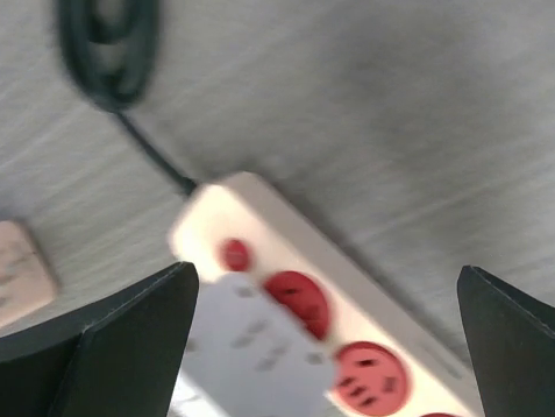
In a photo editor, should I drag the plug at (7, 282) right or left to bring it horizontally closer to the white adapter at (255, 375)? Right.
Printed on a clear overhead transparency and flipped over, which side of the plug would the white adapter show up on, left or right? Left.
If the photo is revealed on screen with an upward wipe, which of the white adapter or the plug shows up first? The white adapter.
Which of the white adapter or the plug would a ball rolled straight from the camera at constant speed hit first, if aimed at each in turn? The white adapter.
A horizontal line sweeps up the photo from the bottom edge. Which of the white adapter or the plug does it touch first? The white adapter.
